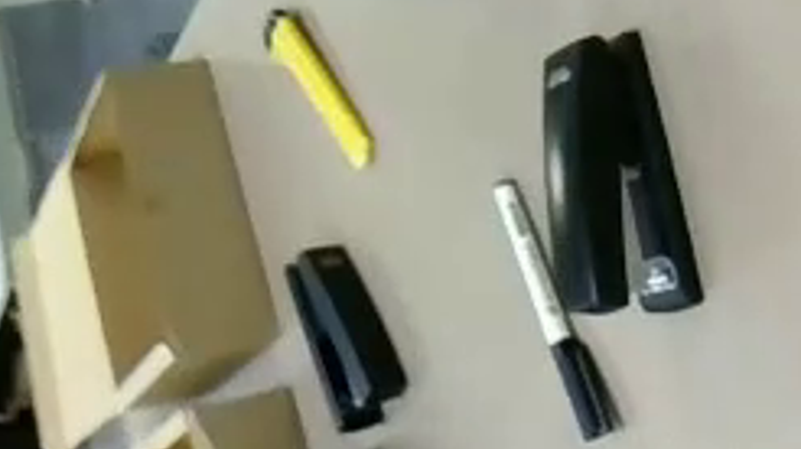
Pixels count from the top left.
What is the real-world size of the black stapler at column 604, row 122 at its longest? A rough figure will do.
102mm
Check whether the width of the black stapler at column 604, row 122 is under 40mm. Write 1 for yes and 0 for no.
0
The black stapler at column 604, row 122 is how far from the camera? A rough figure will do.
485mm
